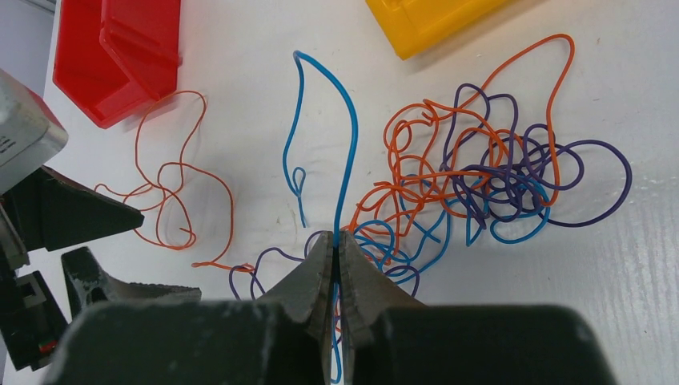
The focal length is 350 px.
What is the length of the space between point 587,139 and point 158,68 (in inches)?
15.12

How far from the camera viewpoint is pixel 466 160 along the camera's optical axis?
0.202 m

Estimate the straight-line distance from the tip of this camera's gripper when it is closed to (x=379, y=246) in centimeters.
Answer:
8.1

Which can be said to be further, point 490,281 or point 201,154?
point 201,154

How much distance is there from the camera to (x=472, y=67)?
20.7 cm

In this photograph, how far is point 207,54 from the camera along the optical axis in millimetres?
362

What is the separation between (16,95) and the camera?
0.130 m

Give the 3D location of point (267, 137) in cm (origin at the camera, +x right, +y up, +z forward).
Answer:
(-6.1, 5.0, 29.5)

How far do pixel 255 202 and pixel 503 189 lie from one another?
0.193 m

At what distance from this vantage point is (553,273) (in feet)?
0.560

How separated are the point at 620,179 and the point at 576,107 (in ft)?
0.136

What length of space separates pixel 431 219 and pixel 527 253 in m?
0.054

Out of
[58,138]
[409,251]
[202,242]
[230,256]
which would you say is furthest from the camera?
[202,242]

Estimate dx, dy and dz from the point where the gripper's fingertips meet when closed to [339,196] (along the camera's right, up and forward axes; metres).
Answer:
(0.001, 0.017, 0.098)

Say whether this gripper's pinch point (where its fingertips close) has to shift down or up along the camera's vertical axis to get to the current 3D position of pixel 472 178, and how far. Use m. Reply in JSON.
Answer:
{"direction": "up", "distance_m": 0.028}

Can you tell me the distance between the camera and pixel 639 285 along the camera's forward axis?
153mm

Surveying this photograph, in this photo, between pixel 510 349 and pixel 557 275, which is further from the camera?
pixel 557 275

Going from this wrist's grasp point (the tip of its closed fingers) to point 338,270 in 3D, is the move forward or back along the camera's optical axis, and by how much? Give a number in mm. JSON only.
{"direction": "back", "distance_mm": 45}

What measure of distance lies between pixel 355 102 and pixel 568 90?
0.131m

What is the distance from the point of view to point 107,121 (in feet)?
1.305

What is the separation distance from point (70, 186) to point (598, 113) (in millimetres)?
316

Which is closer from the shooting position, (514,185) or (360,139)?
(514,185)

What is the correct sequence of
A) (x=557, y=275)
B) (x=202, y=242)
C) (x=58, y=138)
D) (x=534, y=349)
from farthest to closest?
(x=202, y=242) → (x=557, y=275) → (x=58, y=138) → (x=534, y=349)

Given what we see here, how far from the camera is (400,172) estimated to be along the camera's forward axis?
0.733 ft

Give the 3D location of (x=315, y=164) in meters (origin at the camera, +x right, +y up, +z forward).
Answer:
(-0.019, 0.023, 0.264)

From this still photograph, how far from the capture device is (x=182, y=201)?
1.151ft

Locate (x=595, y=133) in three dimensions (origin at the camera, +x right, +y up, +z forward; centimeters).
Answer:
(12.6, 3.1, 16.9)
